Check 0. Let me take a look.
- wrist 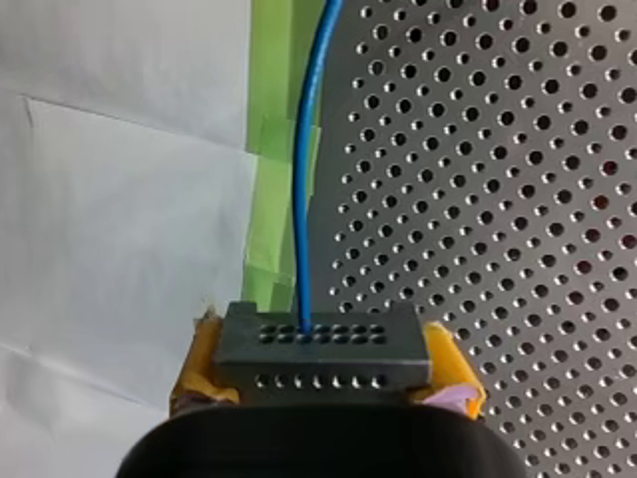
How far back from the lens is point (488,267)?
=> The depth is 38 cm.
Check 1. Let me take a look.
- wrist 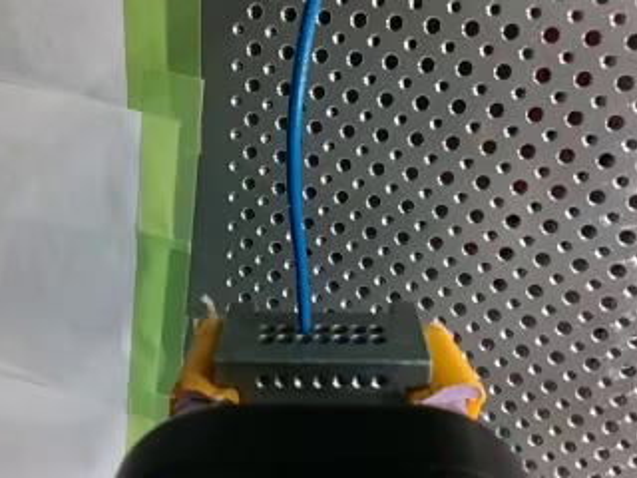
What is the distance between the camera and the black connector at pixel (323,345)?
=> That's 12 cm.
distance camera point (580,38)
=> 31 cm or so.
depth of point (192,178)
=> Roughly 39 cm.
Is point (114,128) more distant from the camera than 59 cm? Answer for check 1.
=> no
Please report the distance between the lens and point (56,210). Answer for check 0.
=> Looks like 49 cm.
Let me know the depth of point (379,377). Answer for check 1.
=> 11 cm.
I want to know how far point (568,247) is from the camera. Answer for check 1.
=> 34 cm.
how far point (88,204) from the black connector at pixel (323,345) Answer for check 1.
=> 35 cm
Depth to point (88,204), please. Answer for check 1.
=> Maybe 42 cm.
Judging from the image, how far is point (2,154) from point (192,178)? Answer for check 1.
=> I'd say 15 cm.
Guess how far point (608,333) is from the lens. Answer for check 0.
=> Somewhere near 37 cm.
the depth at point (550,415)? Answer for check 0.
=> Point (550,415) sits about 39 cm away.
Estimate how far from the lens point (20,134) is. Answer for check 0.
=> That's 47 cm.
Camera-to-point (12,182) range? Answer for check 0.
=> 49 cm.
